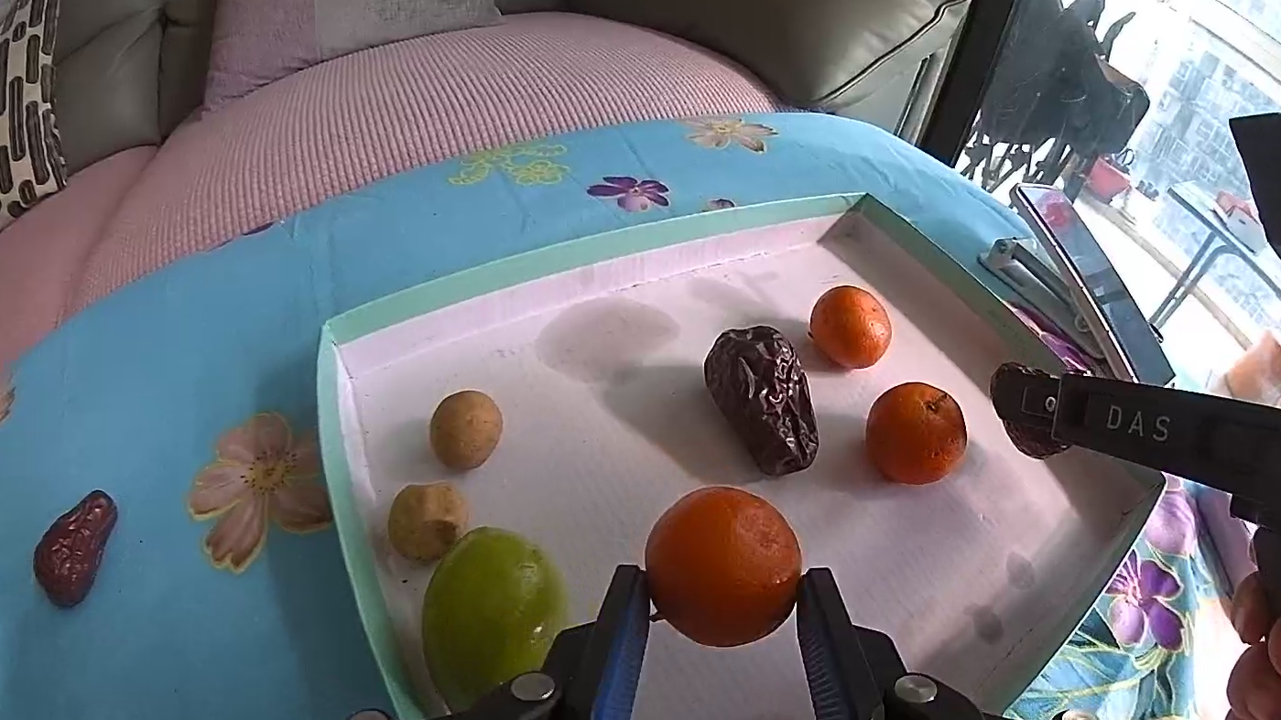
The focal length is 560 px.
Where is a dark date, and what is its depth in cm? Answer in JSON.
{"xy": [754, 372], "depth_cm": 19.0}
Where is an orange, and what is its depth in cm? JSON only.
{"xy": [724, 563], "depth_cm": 10.9}
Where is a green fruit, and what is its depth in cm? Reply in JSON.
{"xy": [495, 596], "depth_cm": 12.3}
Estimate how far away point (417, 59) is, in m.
0.43
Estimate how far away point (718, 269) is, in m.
0.27
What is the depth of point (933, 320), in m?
0.28
